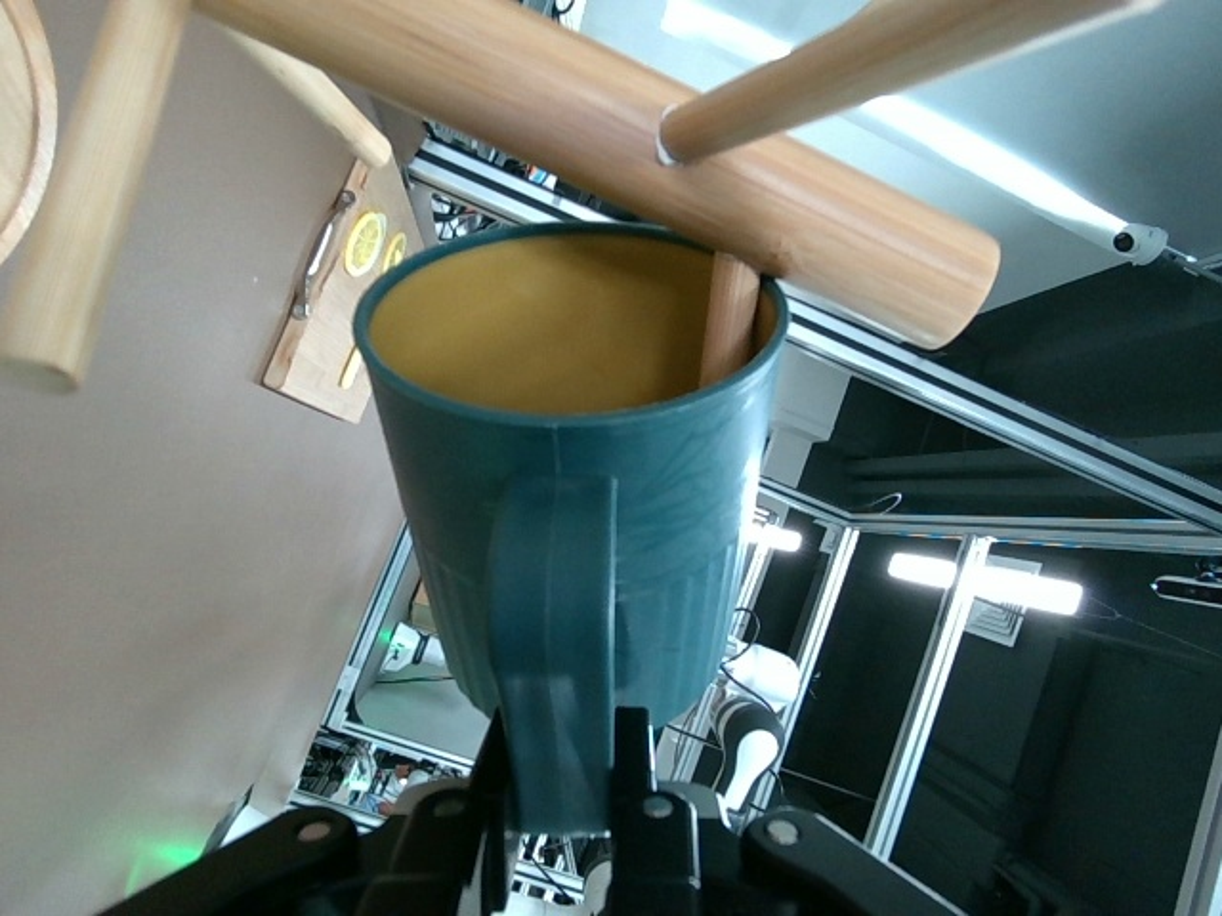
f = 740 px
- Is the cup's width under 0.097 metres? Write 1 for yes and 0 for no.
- 1
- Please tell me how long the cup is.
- 0.107 metres
